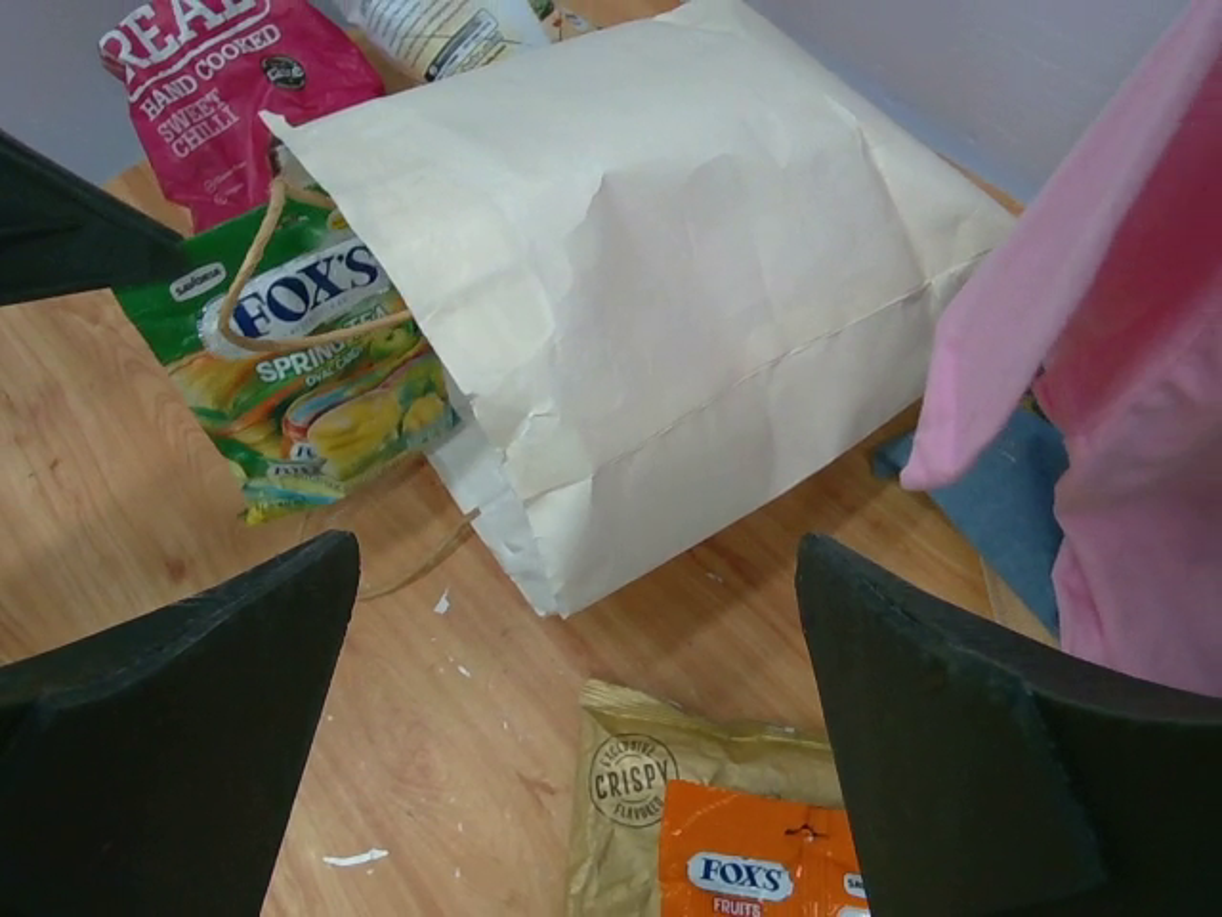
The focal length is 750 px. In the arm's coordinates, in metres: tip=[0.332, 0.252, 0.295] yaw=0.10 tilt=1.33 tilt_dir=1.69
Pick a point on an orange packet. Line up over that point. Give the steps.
Orange packet: at (739, 854)
Going straight down, the gripper lands at: (623, 716)
Gap right in the picture ~ 0.051 m
Gap up in the picture ~ -0.061 m
Picture right, in the arm's axes = (cos(yaw), sin(yaw)) = (cos(0.10), sin(0.10)) = (0.995, 0.100)
Picture up, in the arm's axes = (-sin(yaw), cos(yaw)) = (-0.100, 0.995)
Move = gap right * picture right + gap up * picture up = 0.051 * (0.995, 0.100) + (-0.061) * (-0.100, 0.995) = (0.057, -0.056) m
Target = tip + move = (0.332, 0.252) + (0.057, -0.056) = (0.389, 0.196) m
Length of the move = sqrt(0.057**2 + (-0.056)**2) = 0.080 m
Lined up to begin with (within 0.02 m)? 0.080 >= 0.02, so no
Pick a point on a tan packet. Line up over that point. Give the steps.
Tan packet: at (642, 744)
Going straight down, the gripper lands at: (623, 716)
Gap right in the picture ~ 0.010 m
Gap up in the picture ~ -0.014 m
Picture right, in the arm's axes = (cos(yaw), sin(yaw)) = (cos(0.10), sin(0.10)) = (0.995, 0.100)
Picture up, in the arm's axes = (-sin(yaw), cos(yaw)) = (-0.100, 0.995)
Move = gap right * picture right + gap up * picture up = 0.010 * (0.995, 0.100) + (-0.014) * (-0.100, 0.995) = (0.011, -0.013) m
Target = tip + move = (0.332, 0.252) + (0.011, -0.013) = (0.343, 0.239) m
Length of the move = sqrt(0.011**2 + (-0.013)**2) = 0.017 m
Lined up to begin with (within 0.02 m)? 0.017 < 0.02, so yes
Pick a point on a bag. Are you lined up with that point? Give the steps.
Bag: at (676, 316)
Going straight down, the gripper lands at: (623, 716)
Gap right in the picture ~ 0.031 m
Gap up in the picture ~ 0.156 m
Picture right, in the arm's axes = (cos(yaw), sin(yaw)) = (cos(0.10), sin(0.10)) = (0.995, 0.100)
Picture up, in the arm's axes = (-sin(yaw), cos(yaw)) = (-0.100, 0.995)
Move = gap right * picture right + gap up * picture up = 0.031 * (0.995, 0.100) + 0.156 * (-0.100, 0.995) = (0.015, 0.158) m
Target = tip + move = (0.332, 0.252) + (0.015, 0.158) = (0.347, 0.410) m
Length of the move = sqrt(0.015**2 + 0.158**2) = 0.159 m
Lined up (within 0.02 m)? 0.159 >= 0.02, so no
